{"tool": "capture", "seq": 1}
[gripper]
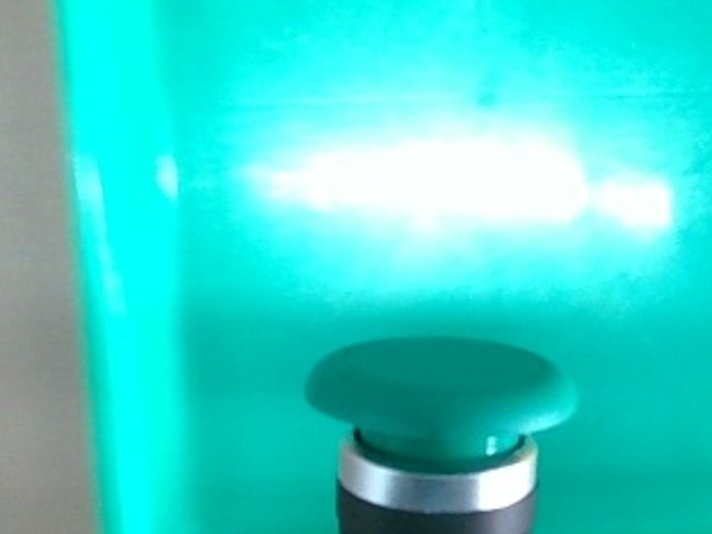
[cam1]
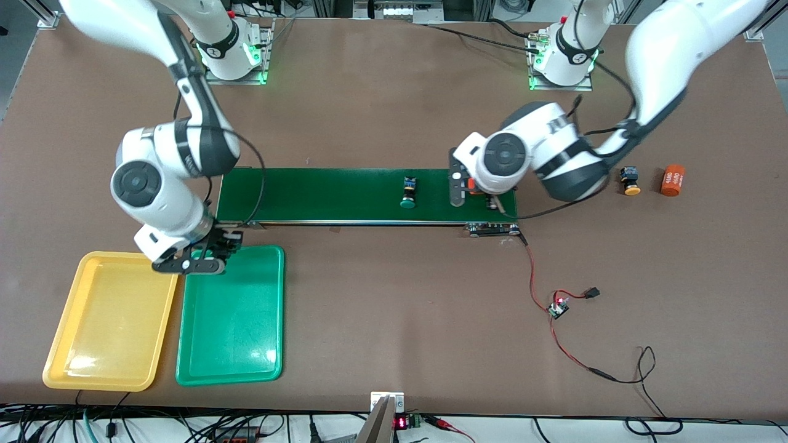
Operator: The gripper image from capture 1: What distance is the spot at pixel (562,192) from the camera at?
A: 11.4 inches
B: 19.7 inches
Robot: A
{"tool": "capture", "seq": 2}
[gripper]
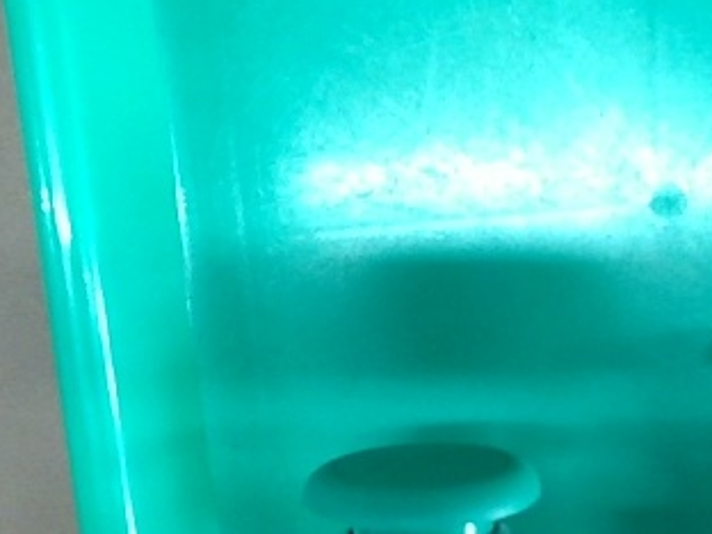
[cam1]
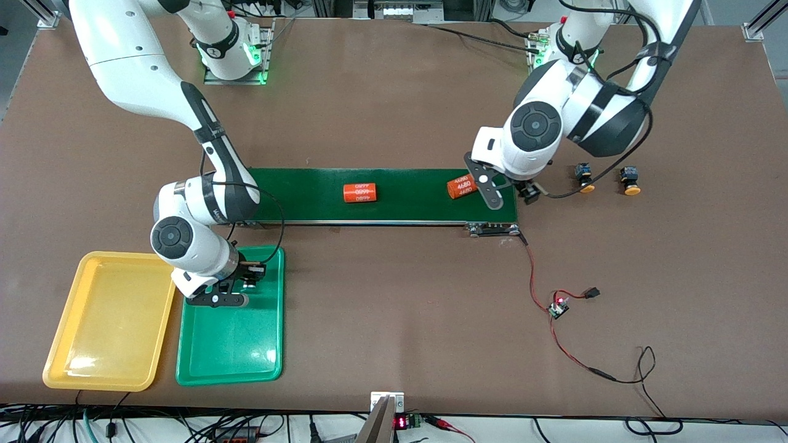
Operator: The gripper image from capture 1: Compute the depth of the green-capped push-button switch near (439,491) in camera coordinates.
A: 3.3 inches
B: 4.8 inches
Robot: B
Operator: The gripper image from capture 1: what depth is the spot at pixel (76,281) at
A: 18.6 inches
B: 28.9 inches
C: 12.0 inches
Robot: C
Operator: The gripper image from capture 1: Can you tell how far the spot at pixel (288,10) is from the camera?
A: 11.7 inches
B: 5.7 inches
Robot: A
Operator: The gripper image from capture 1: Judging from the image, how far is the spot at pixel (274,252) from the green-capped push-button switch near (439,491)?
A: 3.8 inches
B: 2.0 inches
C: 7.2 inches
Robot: C
